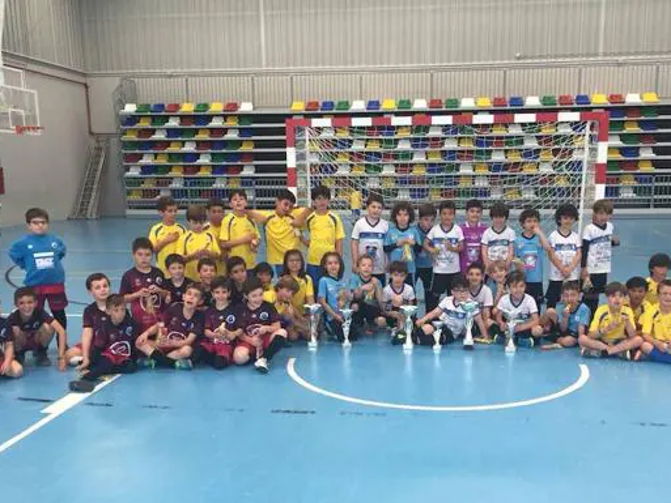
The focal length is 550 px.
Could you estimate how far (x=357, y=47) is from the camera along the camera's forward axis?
1580 centimetres

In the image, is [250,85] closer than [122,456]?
No

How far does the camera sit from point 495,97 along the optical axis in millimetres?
15321

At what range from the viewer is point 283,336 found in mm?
4936

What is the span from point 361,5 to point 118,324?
1343 cm

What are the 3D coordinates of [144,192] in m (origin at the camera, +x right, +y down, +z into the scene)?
(-5.74, -1.77, 16.94)

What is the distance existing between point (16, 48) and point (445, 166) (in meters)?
11.2

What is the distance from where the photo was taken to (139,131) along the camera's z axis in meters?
16.6

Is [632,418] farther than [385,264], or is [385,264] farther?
[385,264]

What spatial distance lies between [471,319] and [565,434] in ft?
5.94

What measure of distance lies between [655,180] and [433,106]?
6422 mm

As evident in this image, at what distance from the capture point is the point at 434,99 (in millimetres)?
15100

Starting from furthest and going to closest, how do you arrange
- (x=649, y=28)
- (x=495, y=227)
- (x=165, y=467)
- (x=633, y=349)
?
(x=649, y=28), (x=495, y=227), (x=633, y=349), (x=165, y=467)

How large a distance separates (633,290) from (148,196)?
14749 mm

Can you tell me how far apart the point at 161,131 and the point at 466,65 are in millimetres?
8955

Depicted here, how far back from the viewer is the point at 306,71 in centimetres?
1596

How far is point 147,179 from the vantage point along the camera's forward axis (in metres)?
16.8

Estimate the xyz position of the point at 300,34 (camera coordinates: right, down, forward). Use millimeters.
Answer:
(-1004, -6221, 15943)

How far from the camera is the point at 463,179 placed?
11.7 m

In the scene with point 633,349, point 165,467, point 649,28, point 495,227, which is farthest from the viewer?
point 649,28

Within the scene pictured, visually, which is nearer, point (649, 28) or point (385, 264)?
point (385, 264)

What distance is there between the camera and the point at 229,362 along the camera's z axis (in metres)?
4.83

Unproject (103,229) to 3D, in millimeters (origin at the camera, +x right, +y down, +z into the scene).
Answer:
(-5768, -555, 14082)
